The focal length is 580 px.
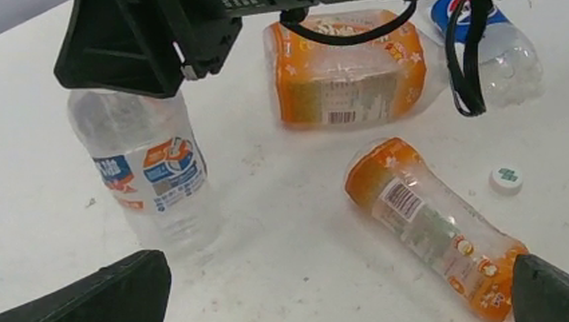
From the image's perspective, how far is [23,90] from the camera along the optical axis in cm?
64.6

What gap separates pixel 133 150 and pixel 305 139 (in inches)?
9.07

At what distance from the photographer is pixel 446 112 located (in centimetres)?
58.2

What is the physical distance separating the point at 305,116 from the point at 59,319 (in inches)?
18.41

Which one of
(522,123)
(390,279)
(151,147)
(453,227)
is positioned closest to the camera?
(151,147)

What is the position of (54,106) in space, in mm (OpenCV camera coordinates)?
(-232, -55, 629)

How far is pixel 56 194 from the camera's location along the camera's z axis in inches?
21.85

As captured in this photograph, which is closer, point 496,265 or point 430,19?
point 496,265

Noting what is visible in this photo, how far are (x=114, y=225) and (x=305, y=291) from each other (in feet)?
0.598

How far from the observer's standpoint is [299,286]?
1.555 ft

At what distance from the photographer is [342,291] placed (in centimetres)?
46.7

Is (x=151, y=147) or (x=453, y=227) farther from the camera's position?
(x=453, y=227)

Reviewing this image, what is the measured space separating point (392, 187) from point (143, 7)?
0.252m

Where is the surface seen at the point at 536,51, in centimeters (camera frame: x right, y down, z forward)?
(25.9, -11.4, 57.6)

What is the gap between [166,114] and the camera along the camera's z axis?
0.370 m

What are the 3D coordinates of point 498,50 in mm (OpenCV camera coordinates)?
(222, -115, 585)

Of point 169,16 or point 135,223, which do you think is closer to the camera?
point 169,16

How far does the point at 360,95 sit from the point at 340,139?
51 millimetres

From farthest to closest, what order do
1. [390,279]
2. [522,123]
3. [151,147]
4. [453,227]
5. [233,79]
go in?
[233,79], [522,123], [390,279], [453,227], [151,147]

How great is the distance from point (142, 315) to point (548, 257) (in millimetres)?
424

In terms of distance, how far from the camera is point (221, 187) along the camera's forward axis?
545mm

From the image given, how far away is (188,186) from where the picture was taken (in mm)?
415

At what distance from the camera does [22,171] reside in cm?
57.7
